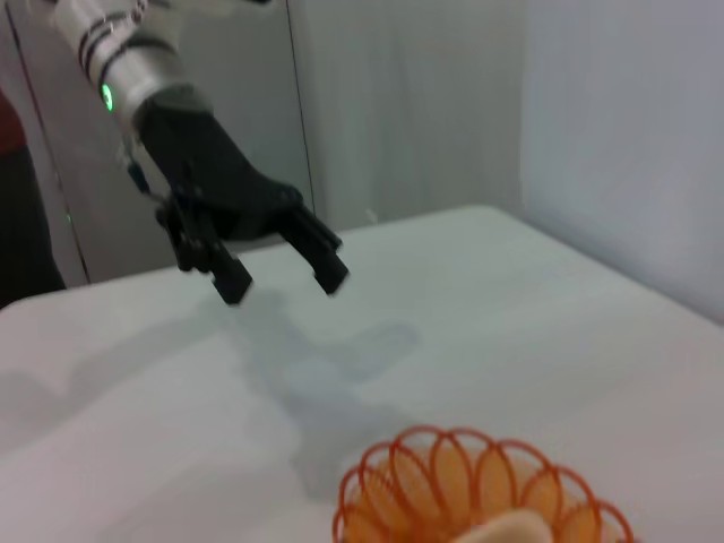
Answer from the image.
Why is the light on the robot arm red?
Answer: It isn't red; the light is green.
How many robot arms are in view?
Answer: There is one robot arm in view.
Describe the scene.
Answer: A robot arm with a black two-fingered gripper reaches over a white table, casting soft shadows on it. An orange basket with a looped rim sits at the bottom of the view, with a pale, rounded object in it or in front of it. Pale walls or panels stand behind the table, and part of a dark-clothed figure shows at the left edge.
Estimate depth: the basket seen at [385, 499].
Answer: 15.1 inches.
